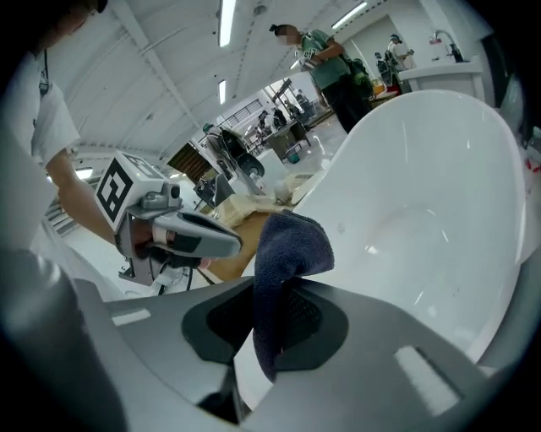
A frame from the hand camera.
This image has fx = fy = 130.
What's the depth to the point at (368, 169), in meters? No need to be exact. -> 0.52 meters
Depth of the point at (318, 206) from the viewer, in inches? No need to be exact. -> 20 inches
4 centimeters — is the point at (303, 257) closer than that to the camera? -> no
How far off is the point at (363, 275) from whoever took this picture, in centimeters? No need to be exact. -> 49 centimeters
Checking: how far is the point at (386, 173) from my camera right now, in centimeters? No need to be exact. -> 54 centimeters
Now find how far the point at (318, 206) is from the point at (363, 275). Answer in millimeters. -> 401 millimeters
